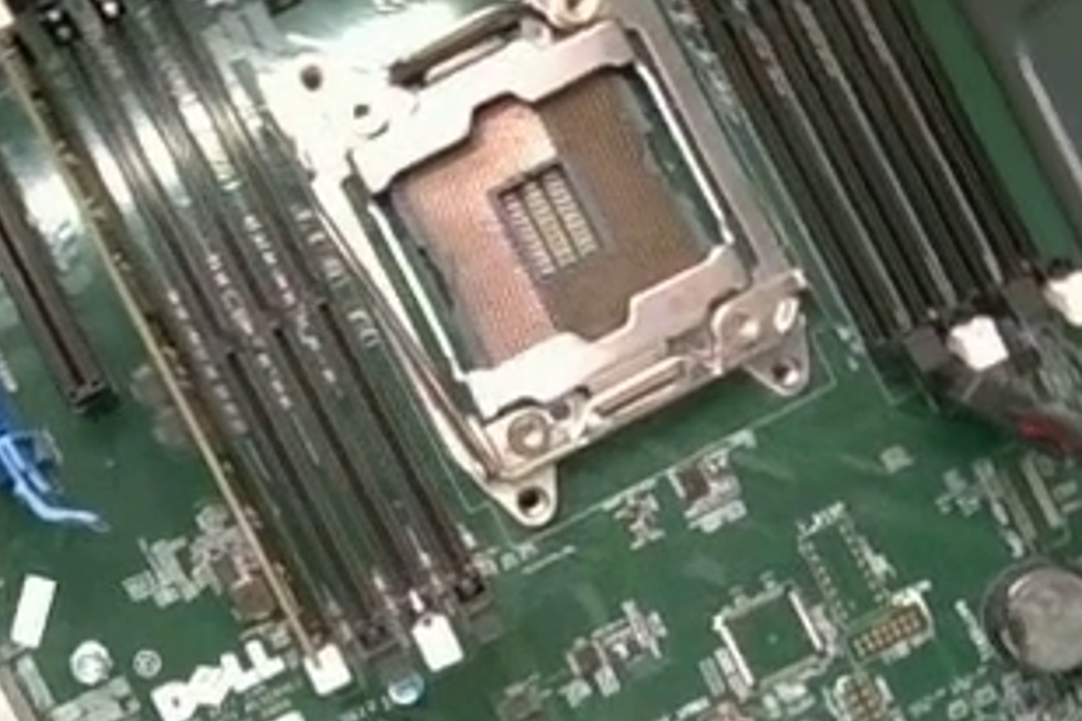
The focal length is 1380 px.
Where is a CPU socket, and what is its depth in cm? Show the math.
Location: (544, 208)
Edge pixels: (449, 33), (648, 411)
Apparent size = sqrt((648 - 449)^2 + (411 - 33)^2) = 427 px
True size: about 8.4 cm
Depth = focal length * true size / apparent size = 1380 * 8.4 / 427 = 27.1 cm
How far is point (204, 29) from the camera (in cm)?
27.6
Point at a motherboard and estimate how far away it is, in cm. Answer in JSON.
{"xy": [257, 253], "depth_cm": 27.4}
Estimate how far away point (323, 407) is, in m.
0.272
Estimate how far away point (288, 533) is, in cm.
27.5
